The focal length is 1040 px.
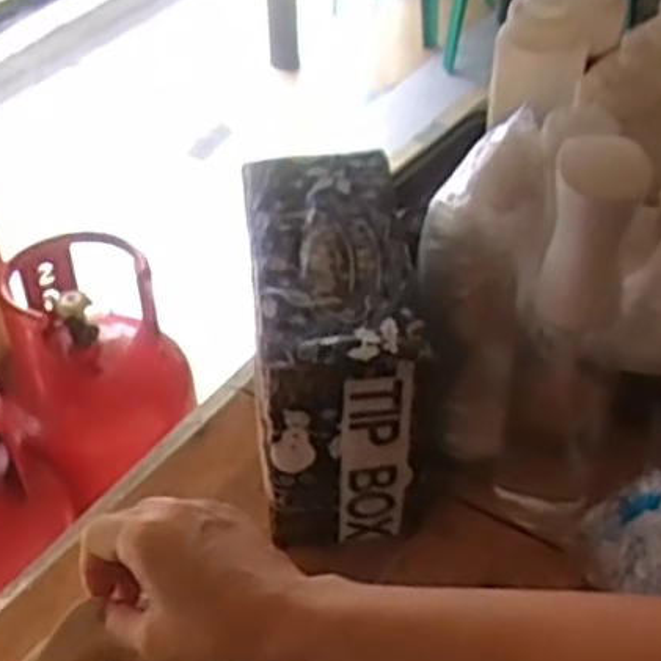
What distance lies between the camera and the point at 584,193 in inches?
22.16

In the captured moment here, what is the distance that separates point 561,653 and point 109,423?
1088 millimetres

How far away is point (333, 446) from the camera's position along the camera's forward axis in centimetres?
65.6

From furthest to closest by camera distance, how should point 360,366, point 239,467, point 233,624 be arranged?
point 239,467 > point 360,366 > point 233,624

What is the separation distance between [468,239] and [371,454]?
0.484ft

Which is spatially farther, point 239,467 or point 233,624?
point 239,467

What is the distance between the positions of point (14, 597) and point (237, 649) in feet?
0.96

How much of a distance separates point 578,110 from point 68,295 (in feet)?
2.83

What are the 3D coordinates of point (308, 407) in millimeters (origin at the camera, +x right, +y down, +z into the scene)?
(-14, 48, 633)

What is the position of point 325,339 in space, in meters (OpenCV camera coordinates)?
(-0.003, 0.007, 0.630)

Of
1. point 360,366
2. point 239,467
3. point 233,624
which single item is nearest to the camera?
point 233,624

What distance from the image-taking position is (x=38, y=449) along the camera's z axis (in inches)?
55.08

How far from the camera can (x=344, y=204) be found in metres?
0.74

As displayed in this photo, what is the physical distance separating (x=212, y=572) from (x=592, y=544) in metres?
0.32

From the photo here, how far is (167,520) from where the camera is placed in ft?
1.57

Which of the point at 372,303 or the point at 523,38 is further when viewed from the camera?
the point at 523,38

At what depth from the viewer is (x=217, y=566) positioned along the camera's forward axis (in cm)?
47.3

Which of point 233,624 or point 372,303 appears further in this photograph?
point 372,303

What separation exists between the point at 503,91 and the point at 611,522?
1.283 feet

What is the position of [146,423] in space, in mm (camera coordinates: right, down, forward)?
(-263, 135, 1470)

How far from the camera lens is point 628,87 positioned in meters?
0.82

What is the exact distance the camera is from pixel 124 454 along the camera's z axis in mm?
1449

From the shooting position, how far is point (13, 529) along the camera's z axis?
130.5 centimetres
